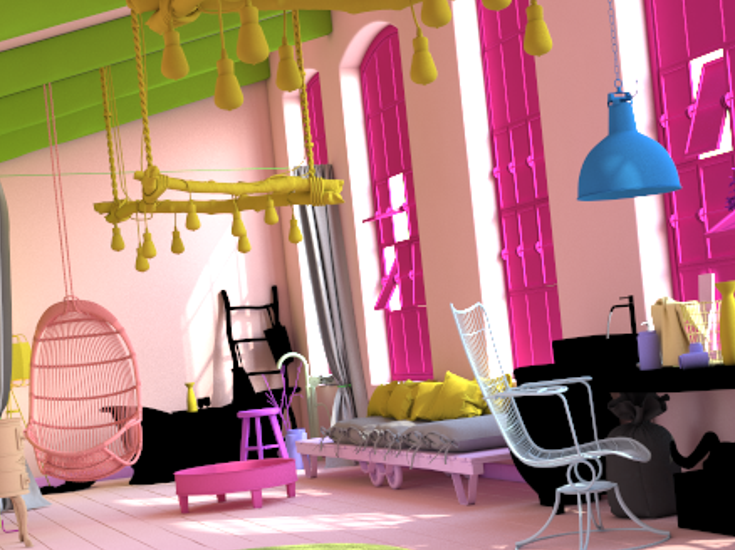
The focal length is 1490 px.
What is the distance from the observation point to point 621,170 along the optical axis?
23.6 feet

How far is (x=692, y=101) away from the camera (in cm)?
833

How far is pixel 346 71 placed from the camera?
43.7 ft

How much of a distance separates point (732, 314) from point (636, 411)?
4.29 ft

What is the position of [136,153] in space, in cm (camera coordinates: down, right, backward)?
(-119, -226, -1494)

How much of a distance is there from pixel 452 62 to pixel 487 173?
85 centimetres

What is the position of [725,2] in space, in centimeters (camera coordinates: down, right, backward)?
(-146, 192, -797)

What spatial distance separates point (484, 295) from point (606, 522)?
10.5 ft

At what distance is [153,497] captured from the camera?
40.1ft

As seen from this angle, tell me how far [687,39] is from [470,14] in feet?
9.27

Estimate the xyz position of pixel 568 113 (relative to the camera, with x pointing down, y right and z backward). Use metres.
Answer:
(-1.01, 1.25, -9.30)

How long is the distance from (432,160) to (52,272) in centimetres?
479

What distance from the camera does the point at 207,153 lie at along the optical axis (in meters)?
15.2

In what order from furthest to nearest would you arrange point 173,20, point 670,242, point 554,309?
point 554,309, point 670,242, point 173,20

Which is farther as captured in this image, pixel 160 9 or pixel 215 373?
pixel 215 373

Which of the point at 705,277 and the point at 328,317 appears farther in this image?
the point at 328,317

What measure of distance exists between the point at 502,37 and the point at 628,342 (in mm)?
3507

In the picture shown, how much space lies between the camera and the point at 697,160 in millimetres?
8326

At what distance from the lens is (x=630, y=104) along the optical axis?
7.39 meters

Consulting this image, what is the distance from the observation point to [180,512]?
10743 mm

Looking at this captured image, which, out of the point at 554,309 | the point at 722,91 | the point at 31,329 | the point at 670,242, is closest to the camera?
the point at 722,91

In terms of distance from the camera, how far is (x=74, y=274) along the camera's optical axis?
14.7m
